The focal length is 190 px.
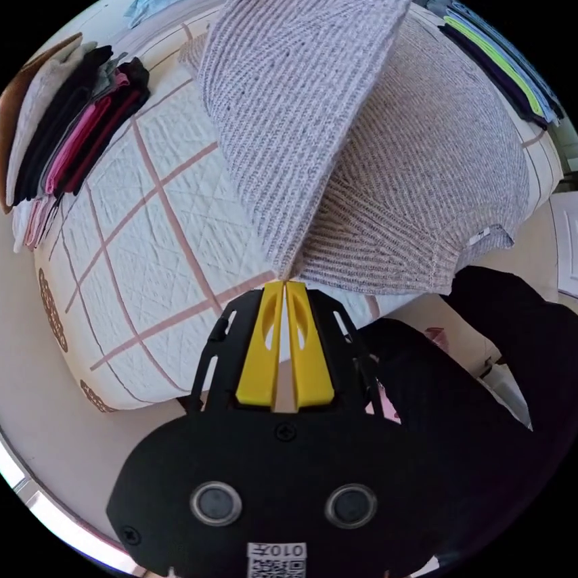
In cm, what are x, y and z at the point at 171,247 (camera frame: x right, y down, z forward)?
(-18.2, -6.5, 25.8)

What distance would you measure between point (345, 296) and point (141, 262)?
13.42 inches

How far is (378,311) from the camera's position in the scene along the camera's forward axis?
26.5cm

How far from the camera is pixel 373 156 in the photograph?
197 mm

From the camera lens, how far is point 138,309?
288 mm

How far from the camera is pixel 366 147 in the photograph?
195 millimetres

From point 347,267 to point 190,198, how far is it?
9.64 inches

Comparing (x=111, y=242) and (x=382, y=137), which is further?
(x=111, y=242)

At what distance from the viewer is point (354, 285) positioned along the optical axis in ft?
0.762

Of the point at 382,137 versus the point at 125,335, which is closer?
the point at 382,137

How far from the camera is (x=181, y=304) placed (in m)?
0.270

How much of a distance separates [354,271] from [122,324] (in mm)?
451

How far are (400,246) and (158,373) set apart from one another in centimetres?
47.4

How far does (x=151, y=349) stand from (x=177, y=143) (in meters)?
0.380

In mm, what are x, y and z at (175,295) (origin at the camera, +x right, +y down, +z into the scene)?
(-179, 11, 269)

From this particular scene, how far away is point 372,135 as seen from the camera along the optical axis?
7.49 inches

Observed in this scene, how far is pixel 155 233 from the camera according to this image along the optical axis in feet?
0.848

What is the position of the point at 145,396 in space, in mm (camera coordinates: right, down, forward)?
(-359, 277, 350)

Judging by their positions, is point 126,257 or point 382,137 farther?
point 126,257

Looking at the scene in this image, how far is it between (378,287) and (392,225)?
8.1 cm

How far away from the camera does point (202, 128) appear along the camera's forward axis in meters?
0.219
